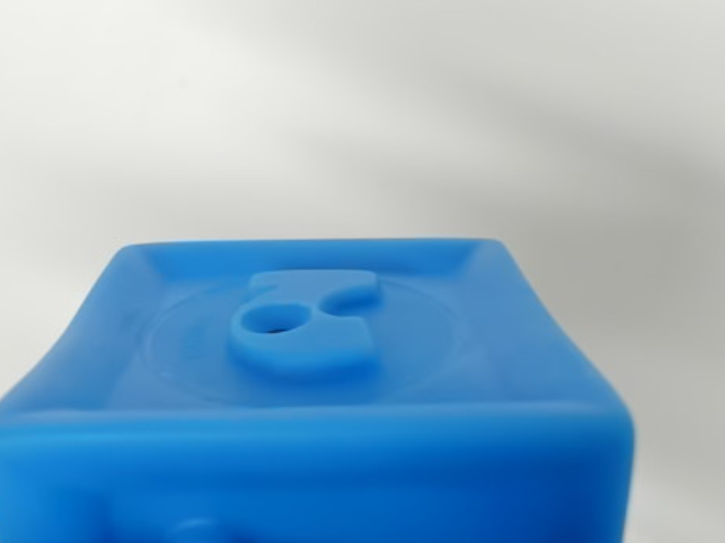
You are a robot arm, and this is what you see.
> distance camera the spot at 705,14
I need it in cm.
23.8 cm
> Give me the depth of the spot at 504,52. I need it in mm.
239 mm
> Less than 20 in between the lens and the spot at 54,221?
yes
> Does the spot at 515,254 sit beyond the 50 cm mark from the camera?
no
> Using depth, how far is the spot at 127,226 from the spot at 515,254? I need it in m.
0.123 m
